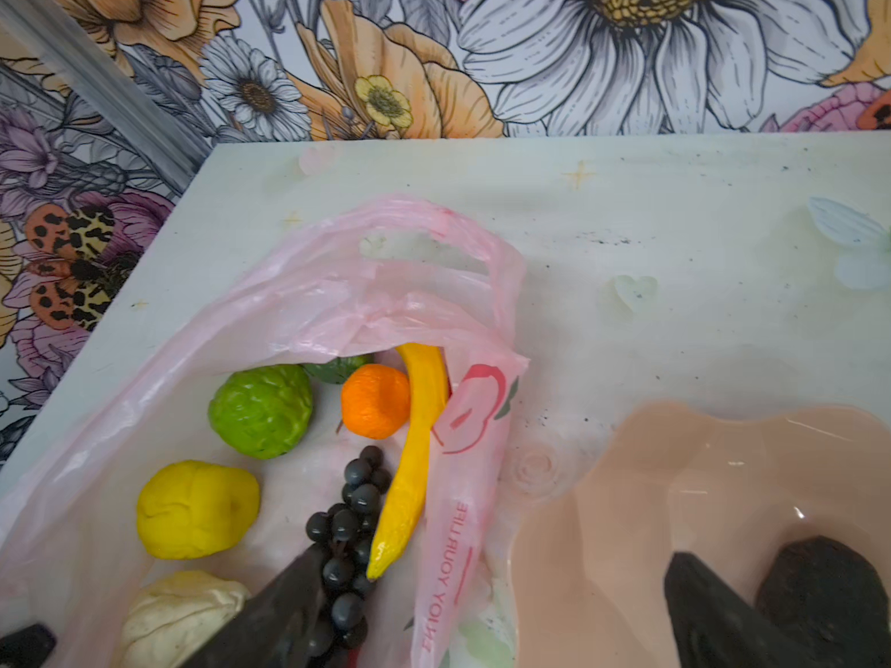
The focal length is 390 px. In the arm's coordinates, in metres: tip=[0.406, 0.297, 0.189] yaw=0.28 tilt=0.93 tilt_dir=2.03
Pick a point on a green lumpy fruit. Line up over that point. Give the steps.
Green lumpy fruit: pixel (259, 410)
Spot straight below the gripper: (543, 562)
Gap right in the image ≈ -0.203 m
Gap up in the image ≈ 0.095 m
Image right, in the arm's axes = (cos(yaw), sin(yaw)) = (cos(0.28), sin(0.28)) = (0.961, 0.276)
Image up, in the arm's axes = (-sin(yaw), cos(yaw)) = (-0.276, 0.961)
Move = gap right · image right + gap up · image up = -0.203 · (0.961, 0.276) + 0.095 · (-0.276, 0.961) = (-0.221, 0.035) m
Target = tip + move = (0.406, 0.297) + (-0.221, 0.035) = (0.185, 0.332) m
Distance to move = √((-0.221)² + 0.035²) = 0.224 m
Lined up before moving (within 0.02 m)? 0.224 ≥ 0.02, so no
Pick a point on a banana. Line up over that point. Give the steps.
Banana: pixel (416, 461)
Spot straight below the gripper: (543, 562)
Gap right in the image ≈ -0.088 m
Gap up in the image ≈ 0.059 m
Image right, in the arm's axes = (cos(yaw), sin(yaw)) = (cos(0.28), sin(0.28)) = (0.961, 0.276)
Image up, in the arm's axes = (-sin(yaw), cos(yaw)) = (-0.276, 0.961)
Move = gap right · image right + gap up · image up = -0.088 · (0.961, 0.276) + 0.059 · (-0.276, 0.961) = (-0.101, 0.032) m
Target = tip + move = (0.406, 0.297) + (-0.101, 0.032) = (0.305, 0.329) m
Distance to move = √((-0.101)² + 0.032²) = 0.106 m
Lined up before moving (within 0.02 m)? 0.106 ≥ 0.02, so no
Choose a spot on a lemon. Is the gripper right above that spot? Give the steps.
Lemon: pixel (196, 509)
Spot straight below the gripper: (543, 562)
Gap right in the image ≈ -0.237 m
Gap up in the image ≈ 0.032 m
Image right, in the arm's axes = (cos(yaw), sin(yaw)) = (cos(0.28), sin(0.28)) = (0.961, 0.276)
Image up, in the arm's axes = (-sin(yaw), cos(yaw)) = (-0.276, 0.961)
Move = gap right · image right + gap up · image up = -0.237 · (0.961, 0.276) + 0.032 · (-0.276, 0.961) = (-0.237, -0.035) m
Target = tip + move = (0.406, 0.297) + (-0.237, -0.035) = (0.169, 0.262) m
Distance to move = √((-0.237)² + (-0.035)²) = 0.240 m
Lined up (within 0.02 m)? 0.240 ≥ 0.02, so no
